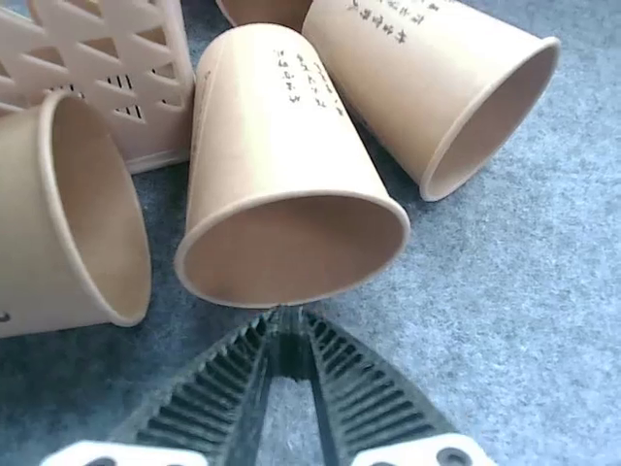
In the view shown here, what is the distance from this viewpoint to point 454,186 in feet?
0.642

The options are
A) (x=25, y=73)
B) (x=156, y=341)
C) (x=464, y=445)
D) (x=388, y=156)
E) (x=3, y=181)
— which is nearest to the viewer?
(x=464, y=445)

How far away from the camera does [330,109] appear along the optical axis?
0.139m

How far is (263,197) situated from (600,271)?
6.49 inches

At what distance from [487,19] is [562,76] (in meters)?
0.119

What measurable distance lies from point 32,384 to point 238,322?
0.071 meters

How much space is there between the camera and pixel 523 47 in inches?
5.61

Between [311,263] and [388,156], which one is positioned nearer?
[311,263]

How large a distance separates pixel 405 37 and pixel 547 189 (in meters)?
0.105

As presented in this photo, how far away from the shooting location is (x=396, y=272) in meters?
0.181

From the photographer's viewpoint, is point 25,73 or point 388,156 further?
point 388,156

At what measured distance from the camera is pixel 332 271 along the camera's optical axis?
16.6cm

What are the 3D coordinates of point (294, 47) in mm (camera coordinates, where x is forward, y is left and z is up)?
(156, 9, 66)

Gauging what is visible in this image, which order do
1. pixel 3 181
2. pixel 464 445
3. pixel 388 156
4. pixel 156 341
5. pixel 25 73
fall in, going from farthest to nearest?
1. pixel 388 156
2. pixel 156 341
3. pixel 25 73
4. pixel 3 181
5. pixel 464 445

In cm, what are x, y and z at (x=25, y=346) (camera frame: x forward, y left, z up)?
(15.2, 10.3, -3.9)

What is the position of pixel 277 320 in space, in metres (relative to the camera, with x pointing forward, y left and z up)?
(0.120, 0.012, -0.024)

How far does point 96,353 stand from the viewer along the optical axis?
0.154m

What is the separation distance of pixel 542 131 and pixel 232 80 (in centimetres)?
16.5

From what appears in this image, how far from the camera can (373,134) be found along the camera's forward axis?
0.190 metres

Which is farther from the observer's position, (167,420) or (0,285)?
(0,285)

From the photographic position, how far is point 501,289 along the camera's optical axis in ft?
0.605

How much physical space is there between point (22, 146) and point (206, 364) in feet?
0.236

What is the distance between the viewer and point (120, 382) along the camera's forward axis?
0.497ft
